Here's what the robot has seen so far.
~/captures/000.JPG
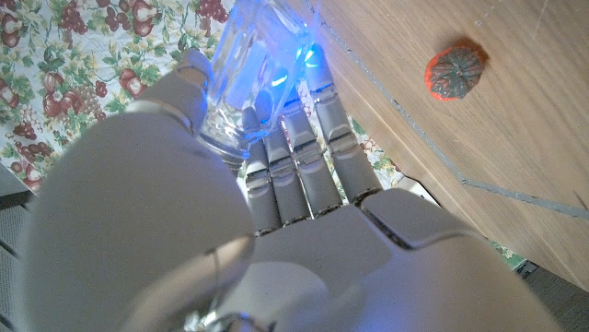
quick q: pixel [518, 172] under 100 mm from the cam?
no

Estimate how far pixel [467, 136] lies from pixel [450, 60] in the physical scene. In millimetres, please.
Around 141 mm.

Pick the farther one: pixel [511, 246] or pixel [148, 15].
Pixel [148, 15], it's more distant.

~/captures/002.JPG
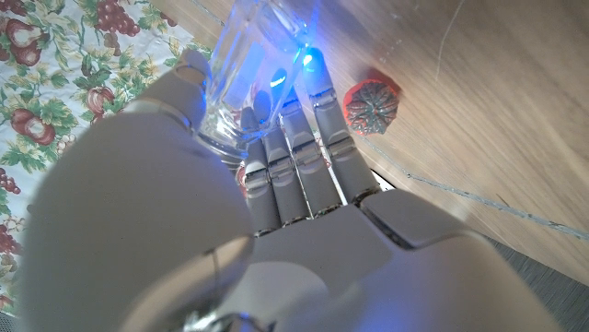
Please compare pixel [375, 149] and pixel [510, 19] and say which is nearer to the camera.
Should be pixel [510, 19].

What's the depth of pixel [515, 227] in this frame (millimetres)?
Roughly 268 mm.

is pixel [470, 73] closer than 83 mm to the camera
no

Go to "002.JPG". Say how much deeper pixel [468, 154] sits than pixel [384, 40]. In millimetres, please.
The gap is 54 mm.

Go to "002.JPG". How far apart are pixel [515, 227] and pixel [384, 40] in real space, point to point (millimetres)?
Approximately 310 mm.

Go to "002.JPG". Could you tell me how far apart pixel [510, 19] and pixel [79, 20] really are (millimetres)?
Approximately 746 mm.

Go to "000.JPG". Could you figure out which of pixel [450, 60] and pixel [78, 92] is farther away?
That would be pixel [78, 92].

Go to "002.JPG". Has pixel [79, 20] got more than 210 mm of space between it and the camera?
yes

